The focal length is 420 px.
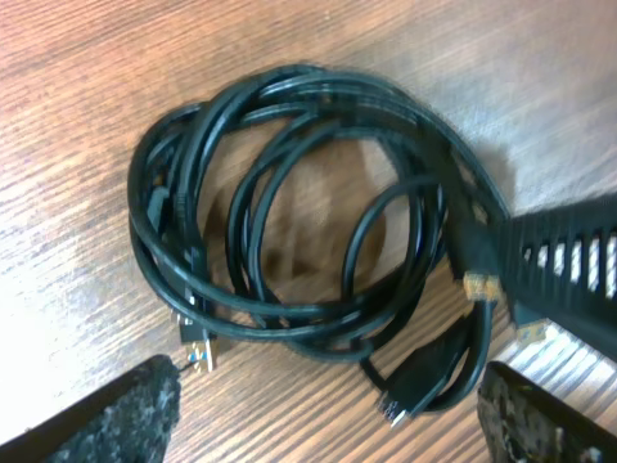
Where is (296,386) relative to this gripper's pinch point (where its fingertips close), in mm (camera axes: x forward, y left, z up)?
(102, 10, -39)

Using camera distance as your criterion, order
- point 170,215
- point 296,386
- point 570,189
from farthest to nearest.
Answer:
point 570,189 > point 296,386 > point 170,215

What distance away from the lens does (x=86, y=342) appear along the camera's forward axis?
0.180 metres

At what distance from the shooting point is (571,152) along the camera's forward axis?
233mm

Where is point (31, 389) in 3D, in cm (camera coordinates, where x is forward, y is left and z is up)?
(17.6, 11.3, -6.4)

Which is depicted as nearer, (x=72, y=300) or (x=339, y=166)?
(x=72, y=300)

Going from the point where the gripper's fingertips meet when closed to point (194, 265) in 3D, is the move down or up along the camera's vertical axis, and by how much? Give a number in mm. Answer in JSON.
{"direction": "up", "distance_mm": 21}

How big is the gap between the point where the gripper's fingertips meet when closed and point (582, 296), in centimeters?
8.2

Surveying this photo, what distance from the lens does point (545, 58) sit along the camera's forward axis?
23.1cm

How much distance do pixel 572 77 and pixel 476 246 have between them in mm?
175

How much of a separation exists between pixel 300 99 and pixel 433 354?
12.3 cm

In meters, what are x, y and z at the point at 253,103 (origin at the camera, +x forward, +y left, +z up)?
(0.185, 0.024, 0.056)

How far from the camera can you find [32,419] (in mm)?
175

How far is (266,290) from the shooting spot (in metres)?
0.175

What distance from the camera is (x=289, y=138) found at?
19.1 cm

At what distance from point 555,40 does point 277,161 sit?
0.599 feet

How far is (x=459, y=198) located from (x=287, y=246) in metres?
0.087

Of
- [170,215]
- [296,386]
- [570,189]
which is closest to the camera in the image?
[170,215]

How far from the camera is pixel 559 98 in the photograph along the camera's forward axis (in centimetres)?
23.2

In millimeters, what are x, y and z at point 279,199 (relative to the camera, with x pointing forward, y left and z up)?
(198, 13, 15)

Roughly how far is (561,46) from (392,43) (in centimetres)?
10.7

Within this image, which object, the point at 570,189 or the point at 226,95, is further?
the point at 570,189

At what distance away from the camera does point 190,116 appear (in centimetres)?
18.5

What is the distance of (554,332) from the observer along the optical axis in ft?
0.745

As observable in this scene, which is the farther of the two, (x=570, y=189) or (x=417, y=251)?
(x=570, y=189)

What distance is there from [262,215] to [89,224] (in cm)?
7.4

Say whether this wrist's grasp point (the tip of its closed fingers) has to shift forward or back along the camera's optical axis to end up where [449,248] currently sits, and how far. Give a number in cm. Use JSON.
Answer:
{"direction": "forward", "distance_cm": 4.0}
